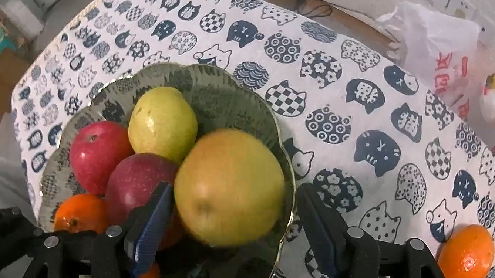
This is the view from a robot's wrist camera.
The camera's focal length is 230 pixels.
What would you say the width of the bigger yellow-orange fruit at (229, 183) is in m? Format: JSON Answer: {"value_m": 0.058}
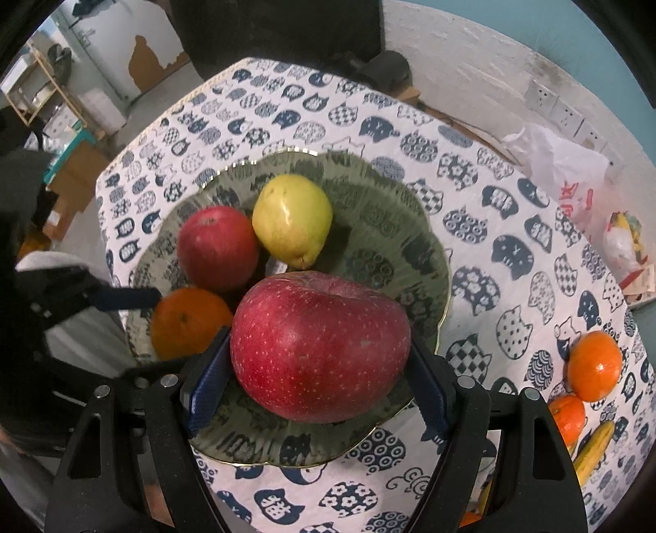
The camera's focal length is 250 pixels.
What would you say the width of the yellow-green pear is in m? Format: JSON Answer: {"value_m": 0.061}
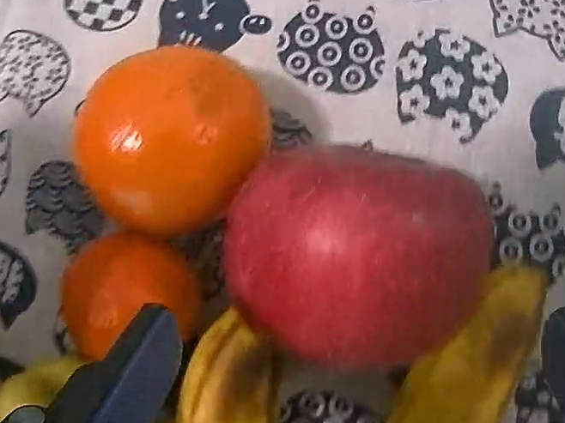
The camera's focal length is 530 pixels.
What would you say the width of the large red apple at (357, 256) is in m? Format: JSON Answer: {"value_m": 0.069}
